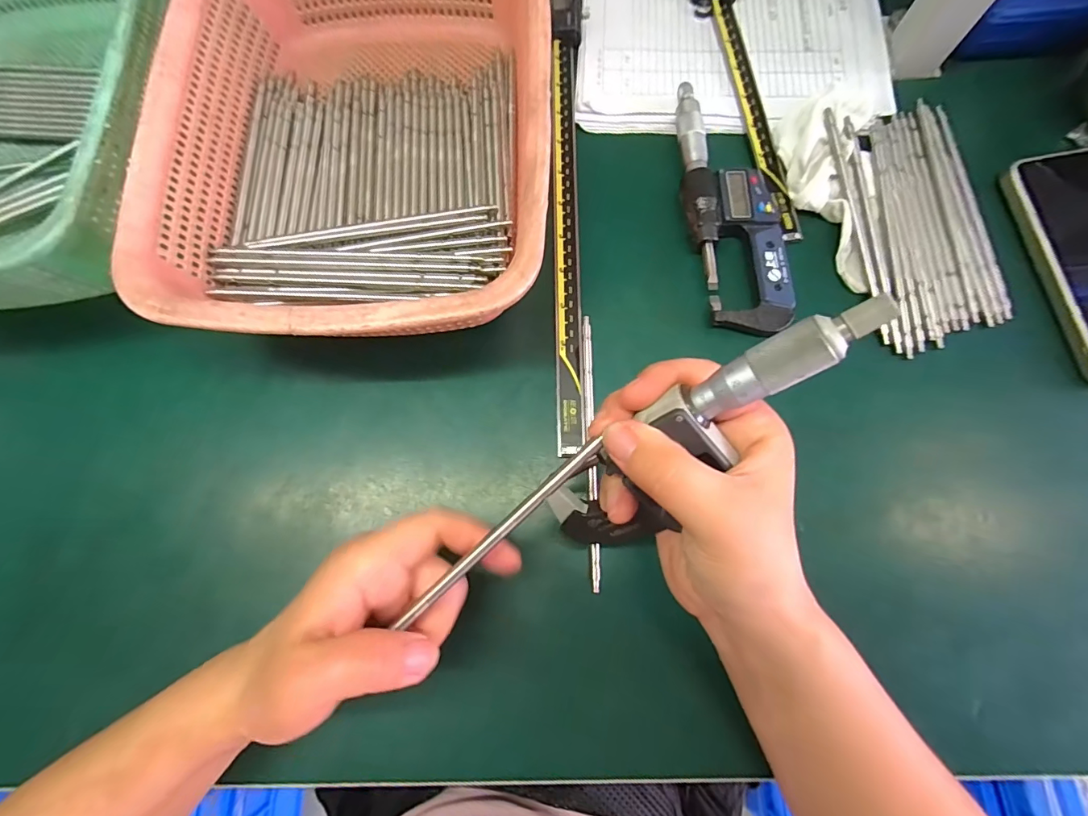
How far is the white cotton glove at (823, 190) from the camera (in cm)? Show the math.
Edges: (853, 90), (848, 288)
Actual size ≈ 12.9 cm
Size in the image = √((853 − 848)² + (288 − 90)²) = 198 px
Focal length ≈ 460 px
Distance = focal length × actual size ÷ size in the image = 460 × 12.9 ÷ 198 = 30.0 cm
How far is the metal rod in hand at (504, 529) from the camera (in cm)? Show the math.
Edges: (391, 629), (602, 443)
Actual size ≈ 11.5 cm
Size in the image = √((602 − 391)² + (629 − 443)²) = 281 px
Distance = focal length × actual size ÷ size in the image = 460 × 11.5 ÷ 281 = 18.8 cm
